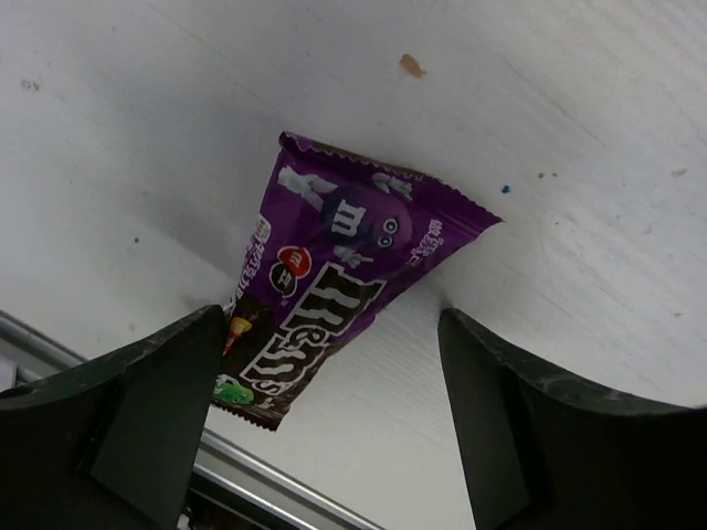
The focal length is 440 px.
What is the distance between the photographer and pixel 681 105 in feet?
0.325

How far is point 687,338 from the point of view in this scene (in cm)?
13.3

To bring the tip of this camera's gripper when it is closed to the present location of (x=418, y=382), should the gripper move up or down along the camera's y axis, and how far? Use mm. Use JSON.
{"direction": "down", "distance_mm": 29}

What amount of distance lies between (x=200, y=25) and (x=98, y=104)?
47 mm

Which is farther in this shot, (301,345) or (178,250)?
(178,250)

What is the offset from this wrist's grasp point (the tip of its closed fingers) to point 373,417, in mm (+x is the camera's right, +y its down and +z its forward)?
(18, 50, 43)

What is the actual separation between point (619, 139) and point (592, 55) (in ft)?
0.071

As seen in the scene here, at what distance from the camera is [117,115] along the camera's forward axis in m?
0.137

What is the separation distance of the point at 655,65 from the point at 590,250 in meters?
0.049

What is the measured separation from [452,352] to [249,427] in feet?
0.447

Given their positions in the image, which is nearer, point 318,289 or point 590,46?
point 590,46

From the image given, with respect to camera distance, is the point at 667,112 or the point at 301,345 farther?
the point at 301,345

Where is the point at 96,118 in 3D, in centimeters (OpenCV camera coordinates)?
(-8.1, -4.9, 13.9)

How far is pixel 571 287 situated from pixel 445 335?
0.041 m

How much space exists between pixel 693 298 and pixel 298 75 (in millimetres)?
130

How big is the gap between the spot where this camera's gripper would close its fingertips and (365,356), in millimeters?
31

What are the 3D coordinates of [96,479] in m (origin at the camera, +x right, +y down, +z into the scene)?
(-0.044, 0.037, 0.075)

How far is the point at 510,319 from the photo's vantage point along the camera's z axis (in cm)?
14.5

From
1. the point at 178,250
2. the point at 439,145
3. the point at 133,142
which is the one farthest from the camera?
the point at 178,250

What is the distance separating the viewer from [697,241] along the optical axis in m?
0.116

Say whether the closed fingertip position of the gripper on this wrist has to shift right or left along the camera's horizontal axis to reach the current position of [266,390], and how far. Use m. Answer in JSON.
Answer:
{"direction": "left", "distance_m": 0.022}

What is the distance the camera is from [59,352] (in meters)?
0.227

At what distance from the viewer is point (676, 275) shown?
0.123 m

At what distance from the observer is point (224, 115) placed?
127 millimetres

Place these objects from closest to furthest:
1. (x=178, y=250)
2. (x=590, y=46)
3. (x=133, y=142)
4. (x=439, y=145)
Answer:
(x=590, y=46) < (x=439, y=145) < (x=133, y=142) < (x=178, y=250)

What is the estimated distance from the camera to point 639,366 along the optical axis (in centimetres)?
14.3

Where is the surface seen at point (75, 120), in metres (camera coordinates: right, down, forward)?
(-0.089, -0.049, 0.142)
